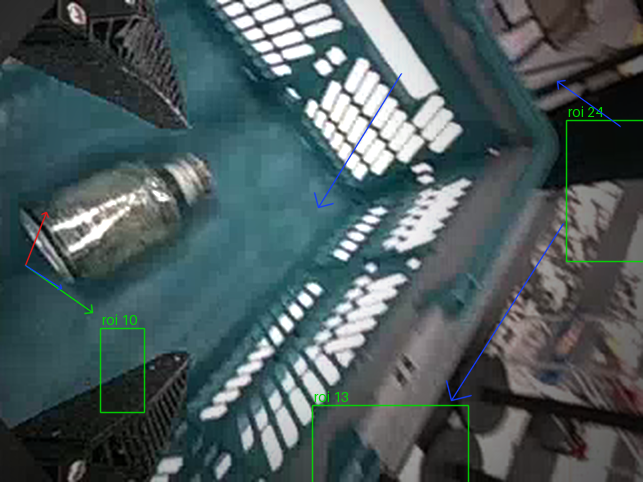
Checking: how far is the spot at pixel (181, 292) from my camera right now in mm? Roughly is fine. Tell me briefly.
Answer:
Around 409 mm.
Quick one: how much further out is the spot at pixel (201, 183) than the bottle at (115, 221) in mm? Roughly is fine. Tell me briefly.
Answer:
About 60 mm.
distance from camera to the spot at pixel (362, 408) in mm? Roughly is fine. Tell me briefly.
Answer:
About 219 mm.
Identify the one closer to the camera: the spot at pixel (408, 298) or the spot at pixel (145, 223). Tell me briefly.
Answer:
The spot at pixel (408, 298) is nearer the lens.
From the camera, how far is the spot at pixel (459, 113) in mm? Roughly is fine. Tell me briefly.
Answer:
Around 346 mm.
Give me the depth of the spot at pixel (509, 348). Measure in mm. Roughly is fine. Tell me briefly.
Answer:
The camera is 1906 mm from the spot at pixel (509, 348).
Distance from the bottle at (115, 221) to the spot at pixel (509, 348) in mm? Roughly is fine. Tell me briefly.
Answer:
roughly 1938 mm
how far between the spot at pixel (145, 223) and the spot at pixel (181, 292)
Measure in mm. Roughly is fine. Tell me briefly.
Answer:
I get 94 mm.
